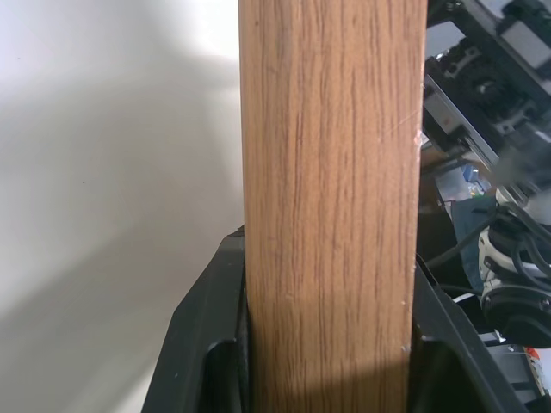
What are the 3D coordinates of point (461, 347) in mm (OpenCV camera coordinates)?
(31, 23, 56)

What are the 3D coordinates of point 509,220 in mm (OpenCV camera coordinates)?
(184, 10, 264)

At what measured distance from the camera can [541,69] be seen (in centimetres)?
11.0

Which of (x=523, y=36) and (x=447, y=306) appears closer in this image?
(x=447, y=306)

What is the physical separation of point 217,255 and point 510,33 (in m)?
0.120

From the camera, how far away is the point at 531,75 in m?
0.112

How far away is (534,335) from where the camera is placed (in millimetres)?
288

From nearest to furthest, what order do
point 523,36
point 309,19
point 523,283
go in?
point 309,19 → point 523,36 → point 523,283

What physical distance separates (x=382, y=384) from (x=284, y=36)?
0.061 meters

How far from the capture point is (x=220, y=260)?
7.4 cm

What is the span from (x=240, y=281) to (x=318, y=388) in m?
0.024

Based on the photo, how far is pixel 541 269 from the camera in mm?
270

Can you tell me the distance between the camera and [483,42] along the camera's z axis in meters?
0.118

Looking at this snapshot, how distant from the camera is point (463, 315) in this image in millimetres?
64

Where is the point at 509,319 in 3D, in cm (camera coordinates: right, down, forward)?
(20.6, 9.9, 29.6)

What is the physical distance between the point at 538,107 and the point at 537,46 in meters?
0.020

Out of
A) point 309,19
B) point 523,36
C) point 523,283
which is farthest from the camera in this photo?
point 523,283

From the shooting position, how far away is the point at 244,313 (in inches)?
2.40

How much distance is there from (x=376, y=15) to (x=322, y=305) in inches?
1.88

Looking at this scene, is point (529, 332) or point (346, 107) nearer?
point (346, 107)

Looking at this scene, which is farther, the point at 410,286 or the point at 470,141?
the point at 470,141

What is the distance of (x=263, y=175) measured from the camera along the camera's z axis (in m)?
0.057
